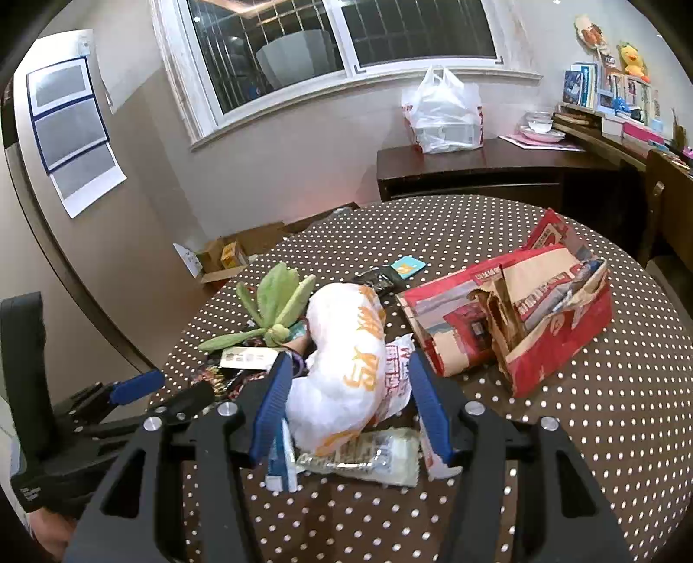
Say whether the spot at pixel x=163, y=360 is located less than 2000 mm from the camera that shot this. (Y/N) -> Y
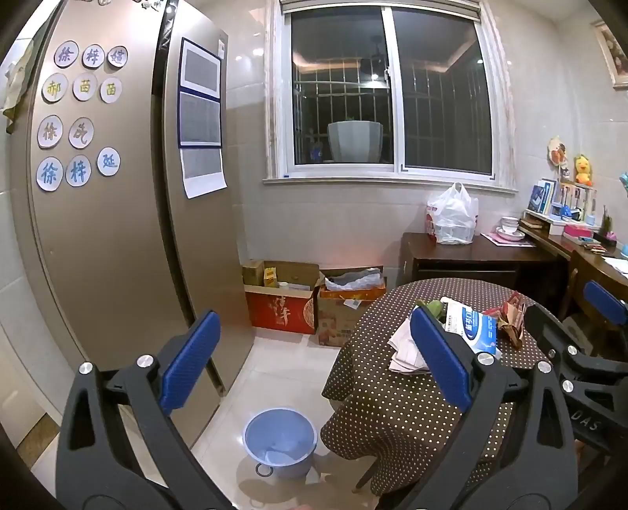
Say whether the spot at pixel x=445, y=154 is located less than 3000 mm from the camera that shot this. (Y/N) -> Y
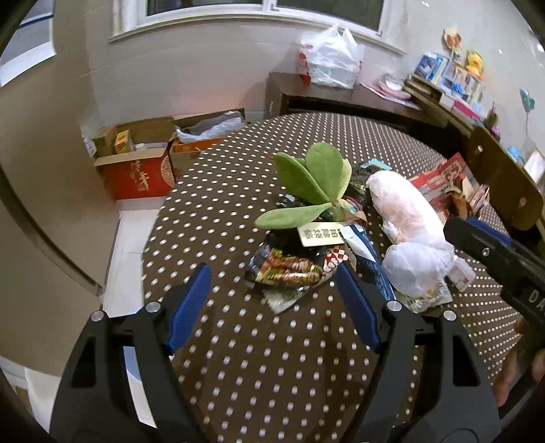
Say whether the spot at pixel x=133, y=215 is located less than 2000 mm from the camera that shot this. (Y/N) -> Y
